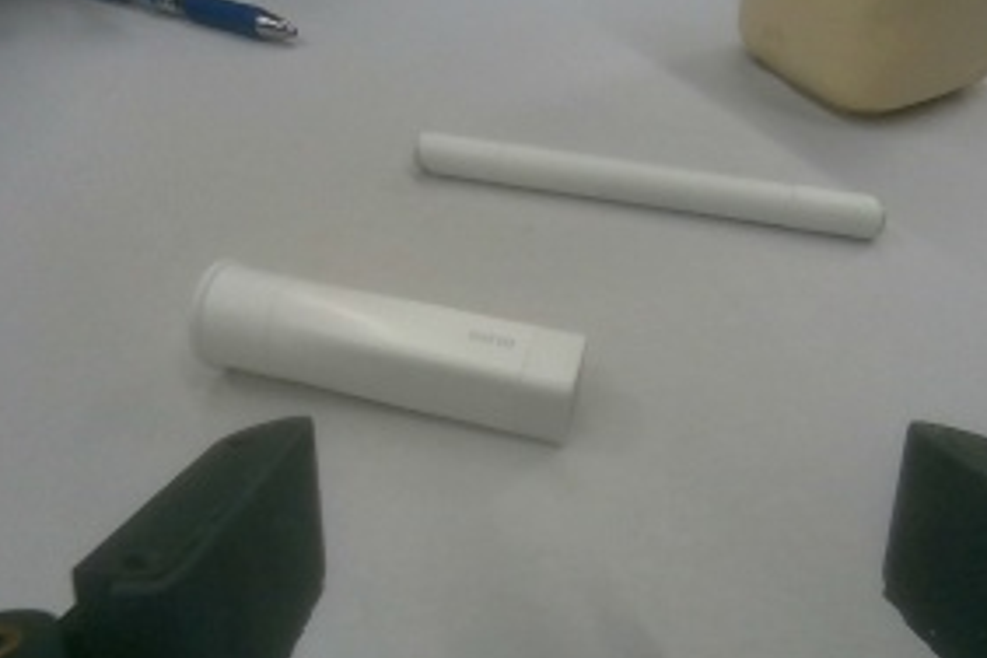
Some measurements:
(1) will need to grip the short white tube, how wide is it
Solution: Maybe 24 mm.
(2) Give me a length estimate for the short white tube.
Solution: I'd put the short white tube at 89 mm.
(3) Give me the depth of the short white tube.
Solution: Depth: 170 mm.
